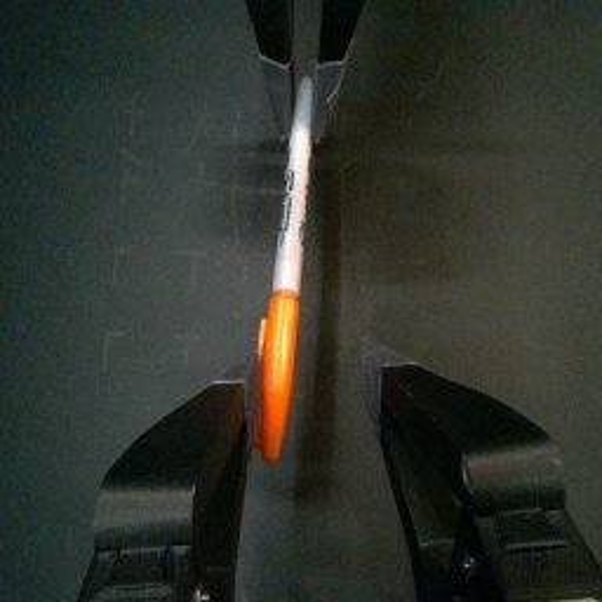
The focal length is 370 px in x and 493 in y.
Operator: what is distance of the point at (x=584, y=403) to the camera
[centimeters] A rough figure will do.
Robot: 19
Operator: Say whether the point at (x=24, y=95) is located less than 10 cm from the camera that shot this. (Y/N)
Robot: N
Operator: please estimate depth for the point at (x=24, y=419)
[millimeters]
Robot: 195
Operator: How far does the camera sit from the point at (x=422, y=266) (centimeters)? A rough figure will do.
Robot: 21
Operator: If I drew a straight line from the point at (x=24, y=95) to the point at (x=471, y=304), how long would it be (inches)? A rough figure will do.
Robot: 11
